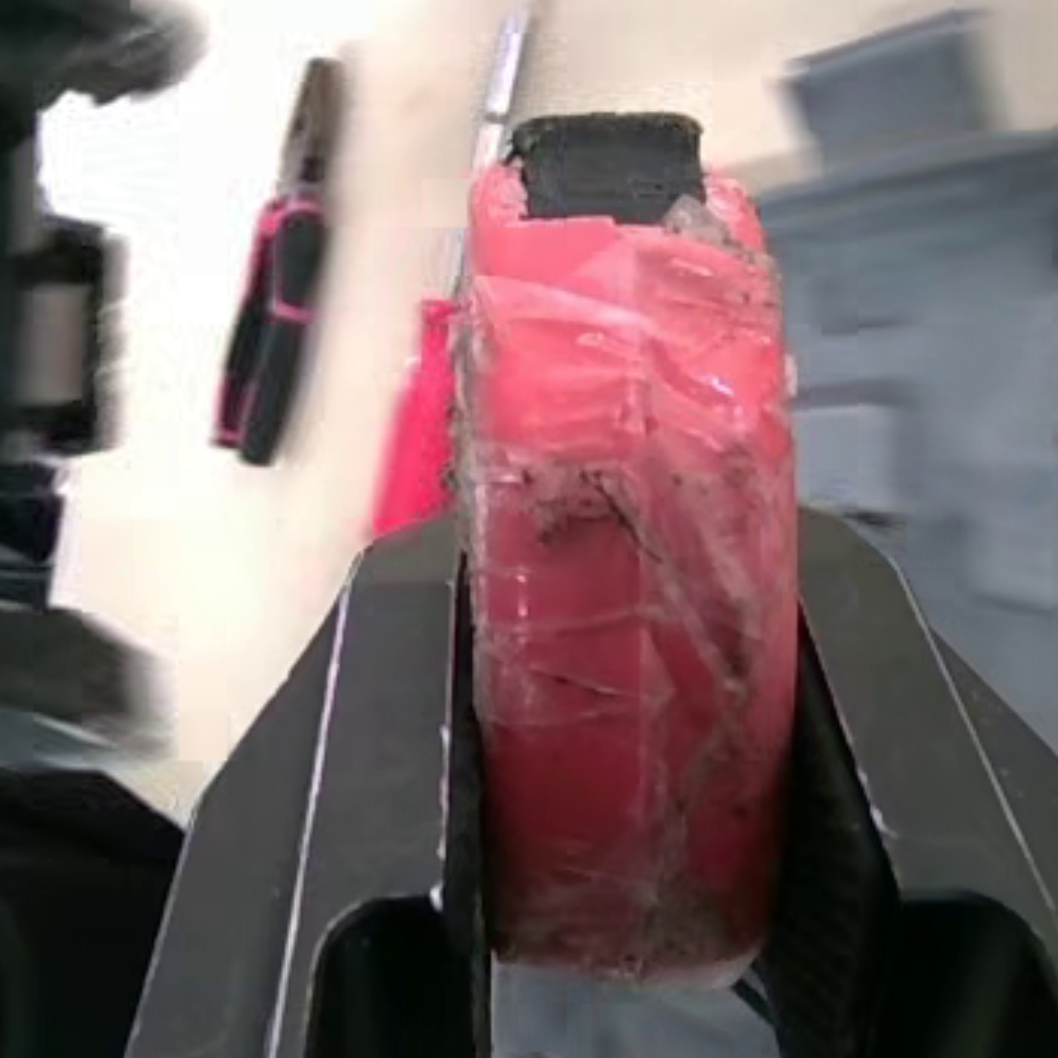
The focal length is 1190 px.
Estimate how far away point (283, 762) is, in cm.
6.5
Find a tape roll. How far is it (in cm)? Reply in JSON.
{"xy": [626, 395], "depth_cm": 6.2}
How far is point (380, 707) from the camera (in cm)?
6.7
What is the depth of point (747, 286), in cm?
6.7
